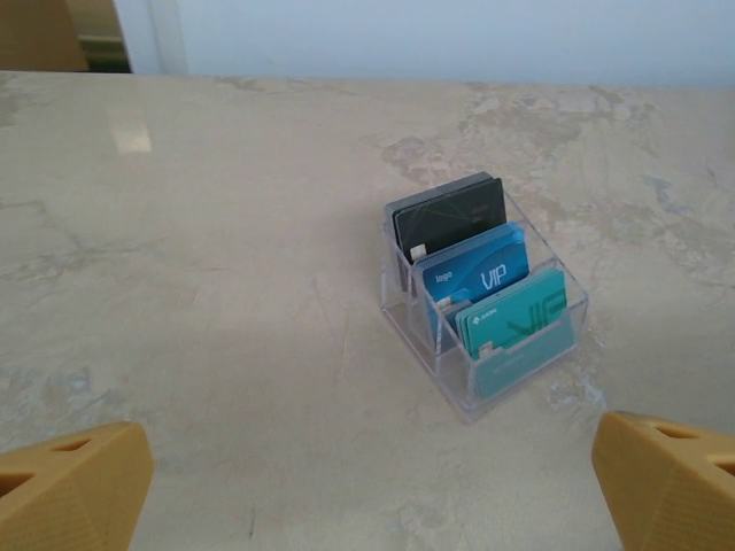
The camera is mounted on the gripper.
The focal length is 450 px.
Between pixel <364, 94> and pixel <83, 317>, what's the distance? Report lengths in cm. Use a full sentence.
Measured point to point, pixel <364, 94> and pixel <83, 317> are 35.9cm apart.
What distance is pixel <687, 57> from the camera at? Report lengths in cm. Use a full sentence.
The z-distance from the camera to pixel <687, 57> is 64.2cm.
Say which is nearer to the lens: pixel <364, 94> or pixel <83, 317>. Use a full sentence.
Of pixel <364, 94> and pixel <83, 317>, the shallower in depth is pixel <83, 317>.
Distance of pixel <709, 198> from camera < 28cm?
No
